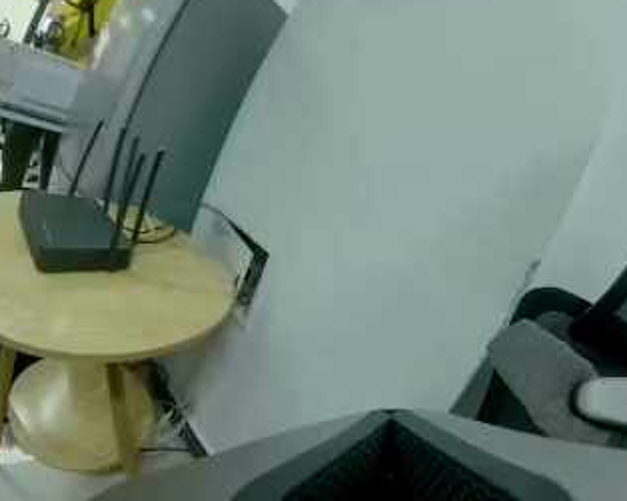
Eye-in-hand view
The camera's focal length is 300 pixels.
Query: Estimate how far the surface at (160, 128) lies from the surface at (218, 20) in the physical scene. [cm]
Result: 37.5
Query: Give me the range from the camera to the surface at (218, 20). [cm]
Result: 82.6
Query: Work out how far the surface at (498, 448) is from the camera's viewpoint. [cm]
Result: 6.3
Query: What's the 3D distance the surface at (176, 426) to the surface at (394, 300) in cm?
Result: 92.9
